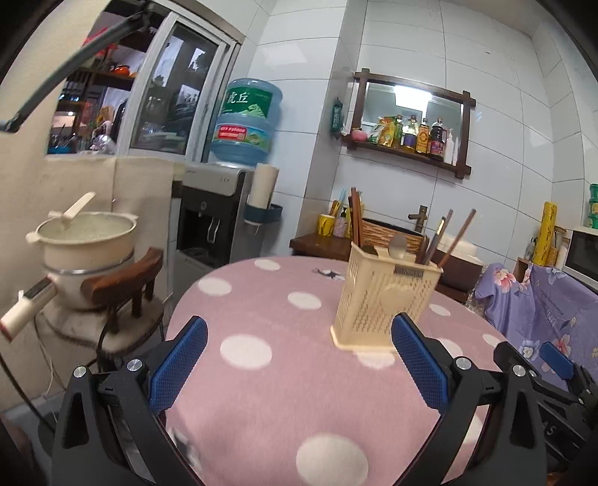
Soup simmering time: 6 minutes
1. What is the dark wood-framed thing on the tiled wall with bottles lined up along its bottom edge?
A mirror with a shelf
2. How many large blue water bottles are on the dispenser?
There is one large water bottle on the dispenser.
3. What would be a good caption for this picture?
Robot gripper in a tiled home kitchen
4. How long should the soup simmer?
The soup should simmer for 6 minutes.
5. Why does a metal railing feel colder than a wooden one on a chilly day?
Metal conducts heat away from your hand faster than wood does.
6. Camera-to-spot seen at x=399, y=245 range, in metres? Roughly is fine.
around 0.31 m
